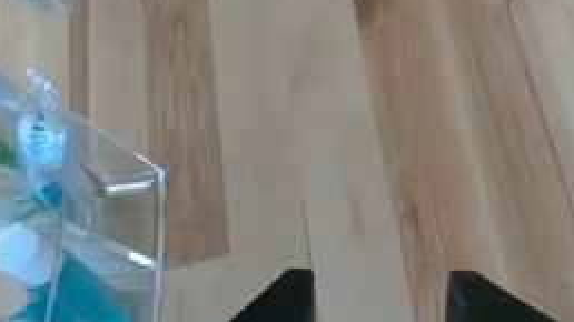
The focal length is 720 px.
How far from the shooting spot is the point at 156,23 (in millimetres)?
452

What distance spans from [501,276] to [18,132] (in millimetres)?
199

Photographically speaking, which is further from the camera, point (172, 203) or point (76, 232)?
point (172, 203)

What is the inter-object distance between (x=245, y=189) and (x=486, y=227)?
12.7cm

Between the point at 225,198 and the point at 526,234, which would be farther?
the point at 225,198

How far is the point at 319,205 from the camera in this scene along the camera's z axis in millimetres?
355

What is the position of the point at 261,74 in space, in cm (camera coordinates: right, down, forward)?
(-1.4, -4.8, 40.1)

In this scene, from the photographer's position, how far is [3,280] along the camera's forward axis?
42.9 cm

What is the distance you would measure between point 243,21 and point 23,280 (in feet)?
0.640

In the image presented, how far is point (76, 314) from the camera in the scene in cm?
33.4

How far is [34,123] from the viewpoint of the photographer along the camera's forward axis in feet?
0.771

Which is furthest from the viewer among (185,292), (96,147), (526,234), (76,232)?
(96,147)

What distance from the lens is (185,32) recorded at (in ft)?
1.437

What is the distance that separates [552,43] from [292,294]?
0.907 feet

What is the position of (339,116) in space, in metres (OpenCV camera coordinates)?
(0.027, -0.022, 0.369)

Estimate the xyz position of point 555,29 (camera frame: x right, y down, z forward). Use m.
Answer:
(0.125, -0.061, 0.334)

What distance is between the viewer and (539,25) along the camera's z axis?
1.111 feet

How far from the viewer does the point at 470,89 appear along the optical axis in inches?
13.48

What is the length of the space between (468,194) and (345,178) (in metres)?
0.061

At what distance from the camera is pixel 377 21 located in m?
0.380

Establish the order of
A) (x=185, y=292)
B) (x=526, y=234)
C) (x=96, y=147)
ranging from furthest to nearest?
(x=96, y=147)
(x=185, y=292)
(x=526, y=234)

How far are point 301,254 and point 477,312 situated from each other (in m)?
0.262
